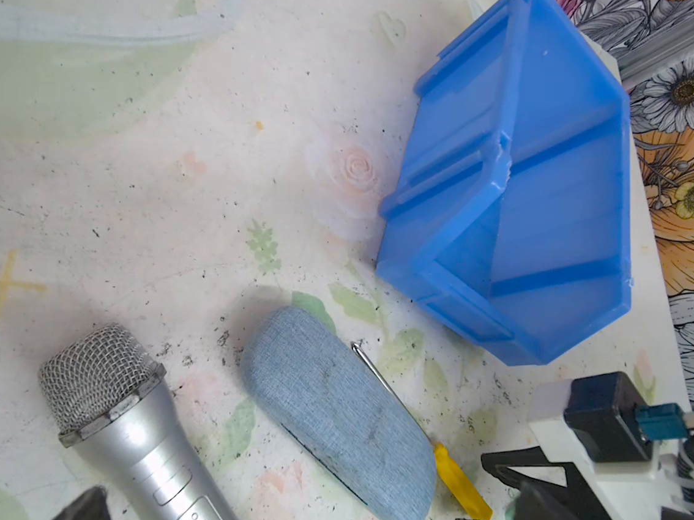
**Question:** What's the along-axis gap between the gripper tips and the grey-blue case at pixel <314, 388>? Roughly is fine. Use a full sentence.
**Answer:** Along the tool axis, the grey-blue case at pixel <314, 388> sits beyond the tool tip by 12 cm.

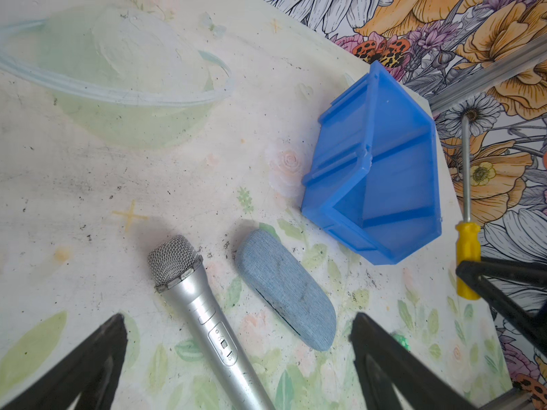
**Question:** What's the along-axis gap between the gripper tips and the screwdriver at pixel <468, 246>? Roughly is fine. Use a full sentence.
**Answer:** Along the tool axis, the screwdriver at pixel <468, 246> sits beyond the tool tip by 11 cm.

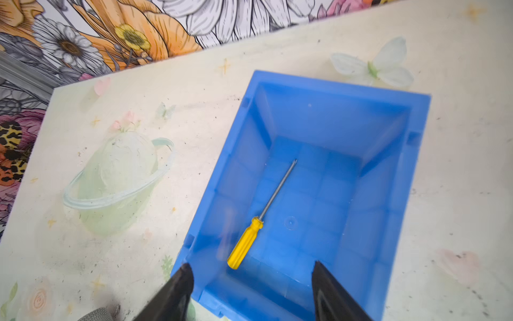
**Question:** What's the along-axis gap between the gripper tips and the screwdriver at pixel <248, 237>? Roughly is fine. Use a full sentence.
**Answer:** Along the tool axis, the screwdriver at pixel <248, 237> sits beyond the tool tip by 12 cm.

